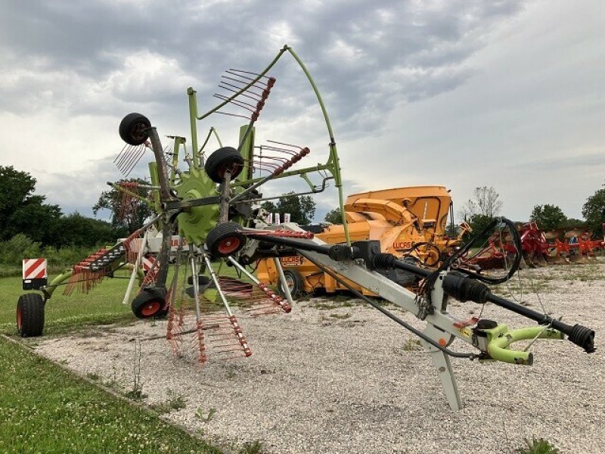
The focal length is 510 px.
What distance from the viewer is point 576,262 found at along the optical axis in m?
21.3

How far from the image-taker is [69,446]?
3.80 m

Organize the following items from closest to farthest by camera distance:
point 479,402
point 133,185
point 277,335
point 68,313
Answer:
point 479,402 < point 133,185 < point 277,335 < point 68,313

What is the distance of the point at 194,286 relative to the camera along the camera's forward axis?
19.4ft

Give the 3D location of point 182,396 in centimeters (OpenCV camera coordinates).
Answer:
(-123, 174, 523)

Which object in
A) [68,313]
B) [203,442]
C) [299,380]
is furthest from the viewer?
[68,313]

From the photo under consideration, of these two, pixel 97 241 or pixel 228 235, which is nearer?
pixel 228 235

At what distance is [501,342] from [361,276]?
1.49 meters

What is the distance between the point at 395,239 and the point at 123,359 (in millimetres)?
7208

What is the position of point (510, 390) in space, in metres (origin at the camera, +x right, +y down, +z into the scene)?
(2.08, 1.64, 5.09)

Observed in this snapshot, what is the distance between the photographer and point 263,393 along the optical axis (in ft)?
17.4

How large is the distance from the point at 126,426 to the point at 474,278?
3.37 m

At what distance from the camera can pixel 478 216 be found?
84.4 feet

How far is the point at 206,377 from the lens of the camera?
594 centimetres

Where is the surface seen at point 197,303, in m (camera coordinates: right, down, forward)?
(-1.17, 0.85, 5.70)

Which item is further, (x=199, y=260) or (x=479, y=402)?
(x=199, y=260)

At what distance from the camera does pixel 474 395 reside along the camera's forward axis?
5012 mm

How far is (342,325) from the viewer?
923 centimetres

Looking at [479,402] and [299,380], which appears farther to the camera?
[299,380]

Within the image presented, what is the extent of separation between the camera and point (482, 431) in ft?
13.5

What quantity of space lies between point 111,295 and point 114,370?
11.1 meters

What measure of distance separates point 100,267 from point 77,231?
5731 cm

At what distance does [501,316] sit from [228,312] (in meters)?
6.08
